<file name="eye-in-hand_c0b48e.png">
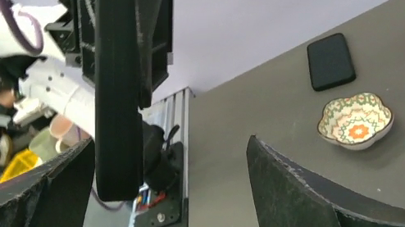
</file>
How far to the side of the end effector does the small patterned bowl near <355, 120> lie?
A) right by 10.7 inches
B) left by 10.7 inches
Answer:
A)
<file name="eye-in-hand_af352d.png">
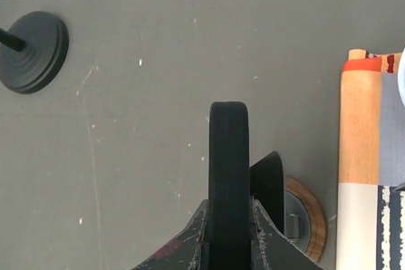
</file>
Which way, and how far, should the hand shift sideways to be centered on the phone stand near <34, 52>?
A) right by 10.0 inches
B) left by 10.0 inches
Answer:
B)
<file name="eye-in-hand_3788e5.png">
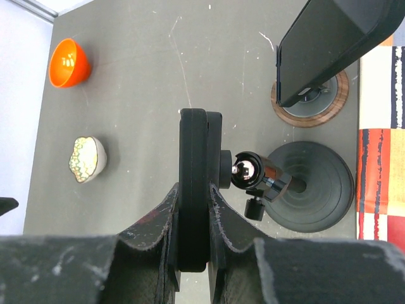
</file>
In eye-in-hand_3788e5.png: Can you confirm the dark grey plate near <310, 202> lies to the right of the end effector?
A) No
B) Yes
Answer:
B)
